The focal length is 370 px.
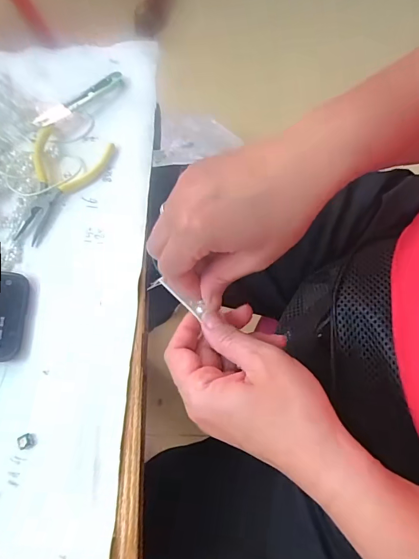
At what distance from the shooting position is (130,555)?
0.840 ft

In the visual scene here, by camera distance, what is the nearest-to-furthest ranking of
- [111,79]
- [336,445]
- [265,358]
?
[336,445] < [265,358] < [111,79]

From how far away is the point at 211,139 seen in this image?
84.0cm

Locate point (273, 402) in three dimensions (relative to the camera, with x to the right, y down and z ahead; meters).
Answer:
(0.034, 0.066, 0.201)

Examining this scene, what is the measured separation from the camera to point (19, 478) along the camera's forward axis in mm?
282

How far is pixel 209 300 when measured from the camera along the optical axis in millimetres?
256

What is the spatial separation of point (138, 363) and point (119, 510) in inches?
4.04

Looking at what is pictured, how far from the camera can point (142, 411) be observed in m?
0.288

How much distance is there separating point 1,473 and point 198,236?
0.790 ft

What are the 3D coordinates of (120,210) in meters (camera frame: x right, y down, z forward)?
(-0.084, -0.065, 0.354)

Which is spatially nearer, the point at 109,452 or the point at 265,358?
the point at 265,358

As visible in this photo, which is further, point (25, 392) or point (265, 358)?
point (25, 392)

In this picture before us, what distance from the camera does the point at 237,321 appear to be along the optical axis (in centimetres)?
26.9

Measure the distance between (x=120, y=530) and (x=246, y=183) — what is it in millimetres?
249

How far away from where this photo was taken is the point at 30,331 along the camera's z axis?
0.318m

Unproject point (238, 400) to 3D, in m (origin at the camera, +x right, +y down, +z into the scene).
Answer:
(0.016, 0.067, 0.207)

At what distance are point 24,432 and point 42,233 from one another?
0.172m

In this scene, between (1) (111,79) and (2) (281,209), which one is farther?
(1) (111,79)

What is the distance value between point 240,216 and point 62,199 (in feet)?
0.729

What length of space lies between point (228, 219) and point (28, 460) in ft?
0.788

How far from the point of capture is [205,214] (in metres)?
0.207

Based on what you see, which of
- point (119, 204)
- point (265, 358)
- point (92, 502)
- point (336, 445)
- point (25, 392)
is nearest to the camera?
point (336, 445)

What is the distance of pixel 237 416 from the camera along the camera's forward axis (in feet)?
0.674
